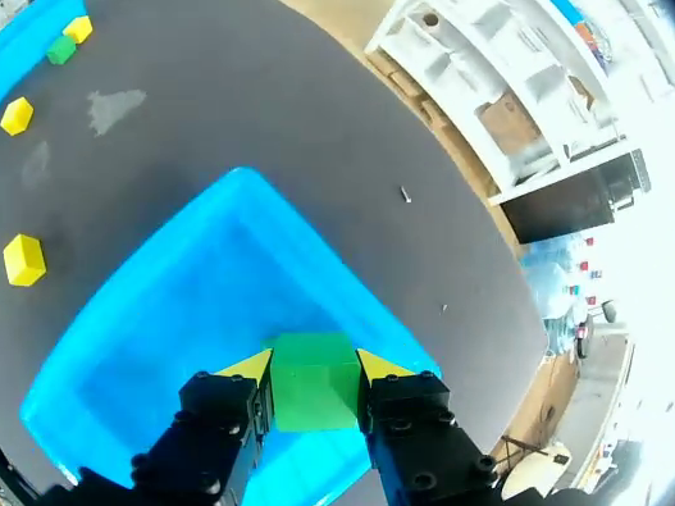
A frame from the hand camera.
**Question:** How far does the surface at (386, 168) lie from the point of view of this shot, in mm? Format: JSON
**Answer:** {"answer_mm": 233}

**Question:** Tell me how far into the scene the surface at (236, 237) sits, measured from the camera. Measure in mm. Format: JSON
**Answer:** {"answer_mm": 177}

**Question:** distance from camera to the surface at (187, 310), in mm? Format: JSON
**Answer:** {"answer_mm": 162}

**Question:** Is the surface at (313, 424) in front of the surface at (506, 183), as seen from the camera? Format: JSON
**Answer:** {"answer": true}

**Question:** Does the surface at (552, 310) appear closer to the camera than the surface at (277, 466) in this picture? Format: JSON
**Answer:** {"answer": false}

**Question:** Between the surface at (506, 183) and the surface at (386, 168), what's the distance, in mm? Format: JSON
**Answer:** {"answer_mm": 1301}

